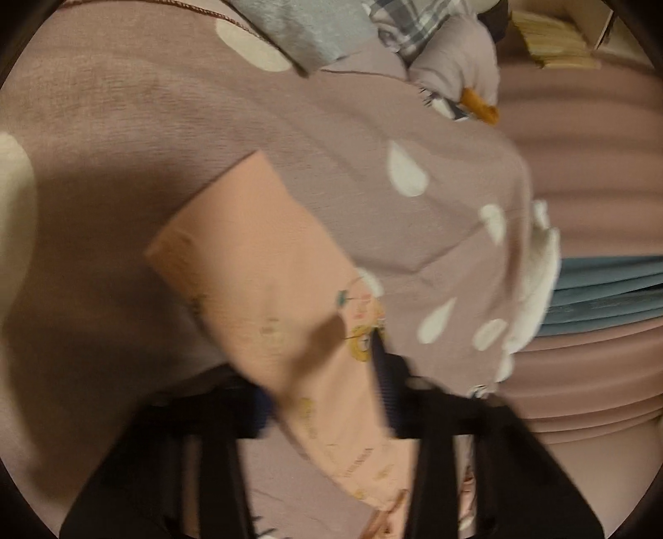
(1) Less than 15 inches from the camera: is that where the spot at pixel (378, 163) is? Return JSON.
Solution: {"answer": true}
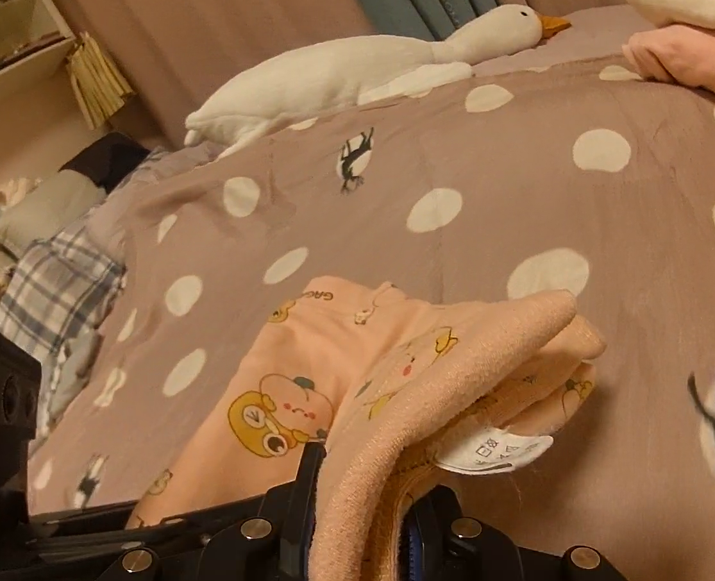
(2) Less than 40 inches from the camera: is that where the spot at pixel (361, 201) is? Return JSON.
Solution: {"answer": true}
